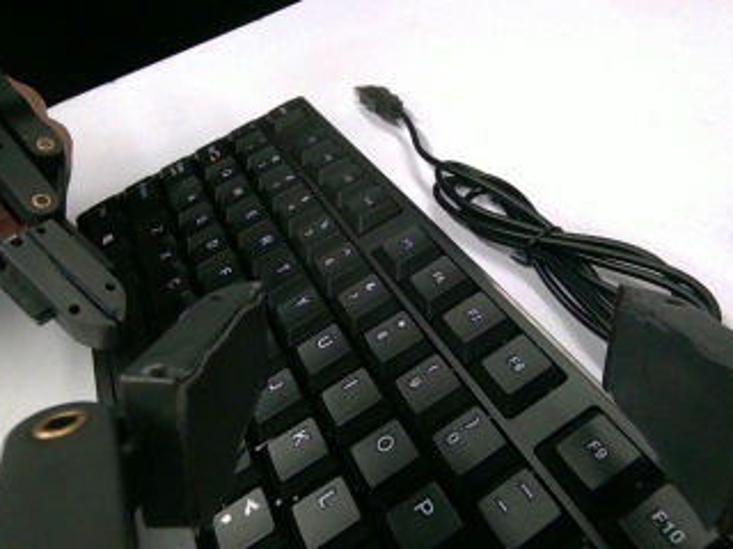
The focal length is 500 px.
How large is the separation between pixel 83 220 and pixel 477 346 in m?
0.202

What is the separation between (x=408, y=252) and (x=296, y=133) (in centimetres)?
10.4

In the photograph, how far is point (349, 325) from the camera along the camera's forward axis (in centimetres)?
15.7

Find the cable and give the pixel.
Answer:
(553, 243)

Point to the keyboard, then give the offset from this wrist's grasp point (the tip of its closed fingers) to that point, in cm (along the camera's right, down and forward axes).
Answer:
(360, 300), offset (-1.5, 0.2, 4.5)

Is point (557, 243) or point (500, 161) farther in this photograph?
point (500, 161)

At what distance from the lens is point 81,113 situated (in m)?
0.371

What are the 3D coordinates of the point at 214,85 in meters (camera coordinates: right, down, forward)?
(-0.103, -0.128, 0.341)

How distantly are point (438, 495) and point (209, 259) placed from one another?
124mm

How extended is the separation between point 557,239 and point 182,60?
337 millimetres

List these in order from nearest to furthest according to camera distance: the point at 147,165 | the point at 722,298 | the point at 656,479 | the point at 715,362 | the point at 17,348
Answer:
the point at 715,362 < the point at 656,479 < the point at 722,298 < the point at 17,348 < the point at 147,165

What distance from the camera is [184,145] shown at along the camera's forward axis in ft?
0.973

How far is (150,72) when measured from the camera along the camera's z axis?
387 mm

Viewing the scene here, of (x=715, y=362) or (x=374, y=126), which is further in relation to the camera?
(x=374, y=126)

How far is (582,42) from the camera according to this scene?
0.266 m

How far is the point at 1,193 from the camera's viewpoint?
0.169m

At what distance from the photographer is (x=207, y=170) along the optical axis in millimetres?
236

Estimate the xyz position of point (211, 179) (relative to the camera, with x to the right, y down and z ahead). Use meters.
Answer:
(-0.070, -0.043, 0.230)

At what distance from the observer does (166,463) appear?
6.0 cm
